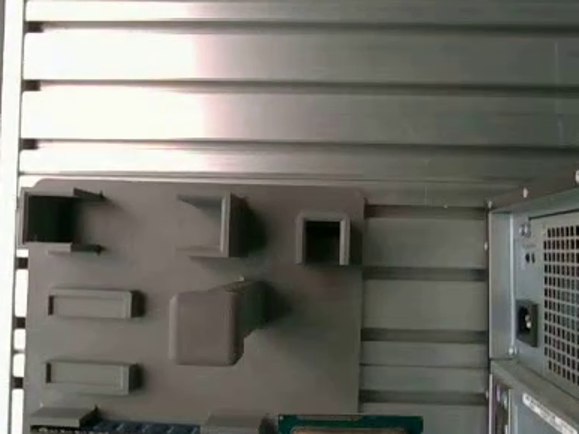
For the log: distance between the spot at pixel (270, 196) and the long blue-green memory stick seen at (120, 428) (millimeters)? Just the number.
174
The long blue-green memory stick seen at (120, 428) is how far from the camera (millimeters)? Just the number.
370
I'd like the distance from the camera to the spot at pixel (142, 111). In millimeters, please. Just the number.
402
What's the range from the camera to the spot at pixel (47, 274) (millimeters)? Just the number.
394
Can you estimate how far the spot at pixel (142, 111) is from the spot at pixel (47, 274) (millimeters)? Just the number.
125
Not the pixel distance, the real one: how far is the spot at pixel (36, 253) from the spot at pixel (554, 23) (millimeters)? Just the number.
370
Taking depth into account, what's the distance between the spot at pixel (323, 244) and the spot at pixel (373, 21) (millimeters)? Just the number.
151
